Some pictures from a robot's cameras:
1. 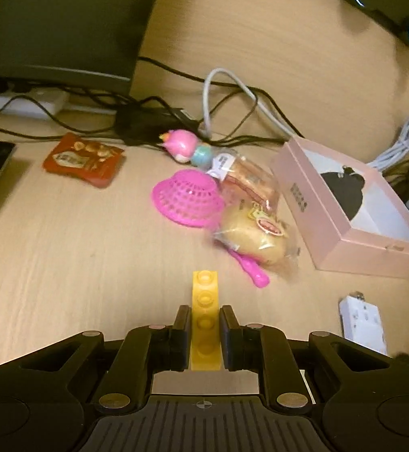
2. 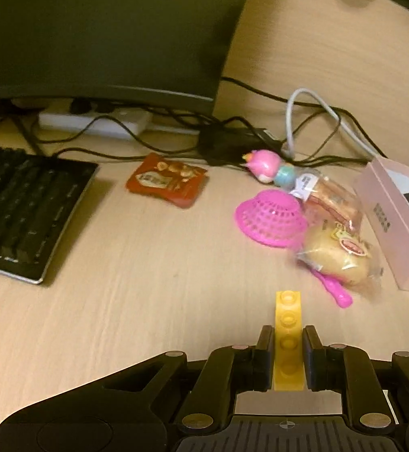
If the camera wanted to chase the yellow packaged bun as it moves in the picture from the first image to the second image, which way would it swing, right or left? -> Right
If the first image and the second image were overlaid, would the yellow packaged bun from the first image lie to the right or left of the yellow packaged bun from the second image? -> Left
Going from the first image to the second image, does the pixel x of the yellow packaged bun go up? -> Yes
